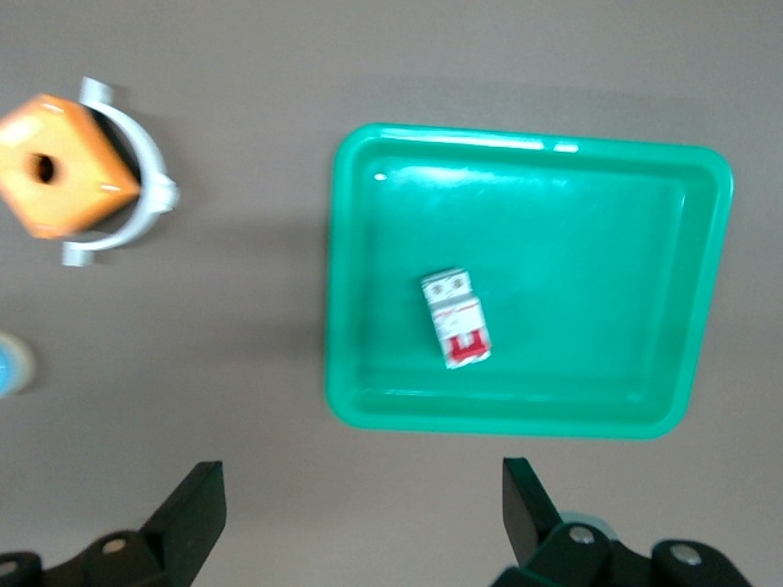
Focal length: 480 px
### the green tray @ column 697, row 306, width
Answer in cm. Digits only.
33.2

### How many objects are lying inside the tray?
One

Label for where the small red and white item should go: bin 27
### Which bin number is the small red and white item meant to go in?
Bin 27

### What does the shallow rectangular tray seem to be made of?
Glossy plastic

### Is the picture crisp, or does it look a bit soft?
A bit soft and blurry

